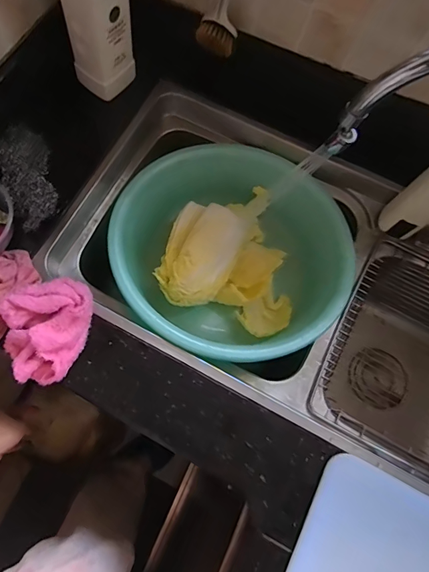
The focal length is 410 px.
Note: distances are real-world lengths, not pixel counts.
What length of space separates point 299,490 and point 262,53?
741 millimetres

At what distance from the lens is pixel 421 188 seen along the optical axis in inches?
23.29

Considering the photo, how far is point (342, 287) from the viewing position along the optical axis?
63.7 cm

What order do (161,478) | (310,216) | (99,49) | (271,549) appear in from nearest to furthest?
(271,549) < (99,49) < (310,216) < (161,478)

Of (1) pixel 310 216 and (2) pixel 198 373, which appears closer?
(2) pixel 198 373

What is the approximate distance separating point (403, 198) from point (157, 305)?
16.05 inches

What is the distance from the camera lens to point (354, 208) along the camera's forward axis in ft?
2.415

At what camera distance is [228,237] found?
0.678 metres

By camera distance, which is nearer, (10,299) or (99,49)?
(10,299)

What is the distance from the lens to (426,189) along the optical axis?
58.4cm

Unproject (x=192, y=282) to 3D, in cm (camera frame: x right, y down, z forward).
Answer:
(-3.8, -0.7, 64.2)

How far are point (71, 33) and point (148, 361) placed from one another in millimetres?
506

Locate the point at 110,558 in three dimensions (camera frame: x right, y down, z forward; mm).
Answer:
(-166, 426, 635)

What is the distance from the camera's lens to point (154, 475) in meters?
1.187

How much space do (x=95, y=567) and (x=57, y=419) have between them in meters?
0.494

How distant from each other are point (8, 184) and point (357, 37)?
1.761ft

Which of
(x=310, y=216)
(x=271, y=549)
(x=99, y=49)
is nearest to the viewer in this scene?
(x=271, y=549)

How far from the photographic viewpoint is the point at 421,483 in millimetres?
573

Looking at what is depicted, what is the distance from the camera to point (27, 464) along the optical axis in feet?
3.842

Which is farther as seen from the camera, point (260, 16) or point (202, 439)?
point (260, 16)

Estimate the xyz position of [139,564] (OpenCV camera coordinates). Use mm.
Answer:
(-202, 731, 1076)

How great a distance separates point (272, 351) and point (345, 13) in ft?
1.536

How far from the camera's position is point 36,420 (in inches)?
38.34
